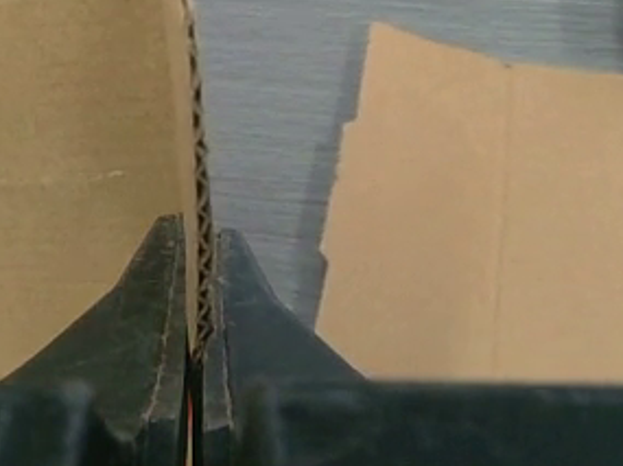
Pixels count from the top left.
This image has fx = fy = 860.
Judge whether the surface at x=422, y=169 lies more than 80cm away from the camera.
no
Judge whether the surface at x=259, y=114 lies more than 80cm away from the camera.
no
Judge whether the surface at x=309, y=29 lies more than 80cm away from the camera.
no
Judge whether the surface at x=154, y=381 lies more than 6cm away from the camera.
yes
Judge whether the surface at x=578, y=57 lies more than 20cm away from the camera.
yes
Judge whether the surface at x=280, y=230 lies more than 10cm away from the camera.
yes
